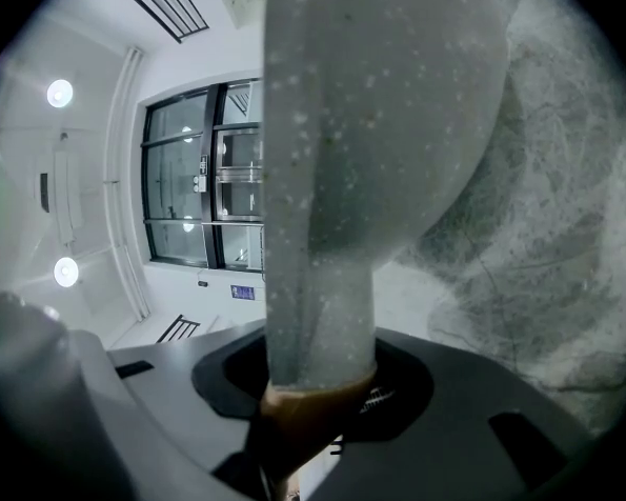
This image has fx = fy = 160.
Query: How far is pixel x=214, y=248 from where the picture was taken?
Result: around 2.73 metres
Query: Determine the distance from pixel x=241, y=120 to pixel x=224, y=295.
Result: around 3.18 metres
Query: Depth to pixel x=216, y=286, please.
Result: around 2.72 metres
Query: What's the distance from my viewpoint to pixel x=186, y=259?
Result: around 2.95 metres
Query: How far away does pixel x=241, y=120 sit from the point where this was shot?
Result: around 2.11 metres
